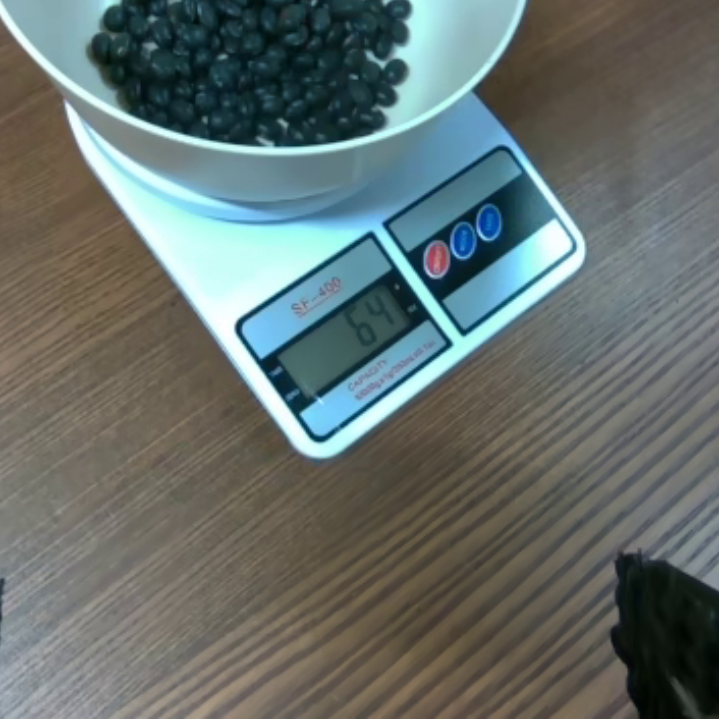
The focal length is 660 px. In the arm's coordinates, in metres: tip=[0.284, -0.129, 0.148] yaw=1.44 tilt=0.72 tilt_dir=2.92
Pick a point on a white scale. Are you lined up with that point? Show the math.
White scale: pixel (349, 288)
Spot straight below the gripper: (282, 552)
Gap right in the picture: about 0.022 m
Gap up in the picture: about 0.100 m
Picture right, in the arm's axes = (cos(yaw), sin(yaw)) = (cos(1.44), sin(1.44)) = (0.130, 0.991)
Picture up, in the arm's axes = (-sin(yaw), cos(yaw)) = (-0.991, 0.130)
Move = gap right * picture right + gap up * picture up = 0.022 * (0.130, 0.991) + 0.100 * (-0.991, 0.130) = (-0.096, 0.035) m
Target = tip + move = (0.284, -0.129) + (-0.096, 0.035) = (0.188, -0.094) m
Length of the move = sqrt((-0.096)^2 + 0.035^2) = 0.102 m
Lined up (within 0.02 m)? 0.102 >= 0.02, so no
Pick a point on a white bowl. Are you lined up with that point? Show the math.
White bowl: pixel (467, 17)
Spot straight below the gripper: (282, 552)
Gap right in the picture: about 0.057 m
Gap up in the picture: about 0.182 m
Picture right, in the arm's axes = (cos(yaw), sin(yaw)) = (cos(1.44), sin(1.44)) = (0.130, 0.991)
Picture up, in the arm's axes = (-sin(yaw), cos(yaw)) = (-0.991, 0.130)
Move = gap right * picture right + gap up * picture up = 0.057 * (0.130, 0.991) + 0.182 * (-0.991, 0.130) = (-0.173, 0.080) m
Target = tip + move = (0.284, -0.129) + (-0.173, 0.080) = (0.111, -0.049) m
Length of the move = sqrt((-0.173)^2 + 0.080^2) = 0.191 m
Lined up (within 0.02 m)? 0.191 >= 0.02, so no
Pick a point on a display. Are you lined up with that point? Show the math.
Display: pixel (363, 328)
Spot straight below the gripper: (282, 552)
Gap right in the picture: about 0.028 m
Gap up in the picture: about 0.084 m
Picture right, in the arm's axes = (cos(yaw), sin(yaw)) = (cos(1.44), sin(1.44)) = (0.130, 0.991)
Picture up, in the arm's axes = (-sin(yaw), cos(yaw)) = (-0.991, 0.130)
Move = gap right * picture right + gap up * picture up = 0.028 * (0.130, 0.991) + 0.084 * (-0.991, 0.130) = (-0.080, 0.039) m
Target = tip + move = (0.284, -0.129) + (-0.080, 0.039) = (0.204, -0.090) m
Length of the move = sqrt((-0.080)^2 + 0.039^2) = 0.089 m
Lined up (within 0.02 m)? 0.089 >= 0.02, so no
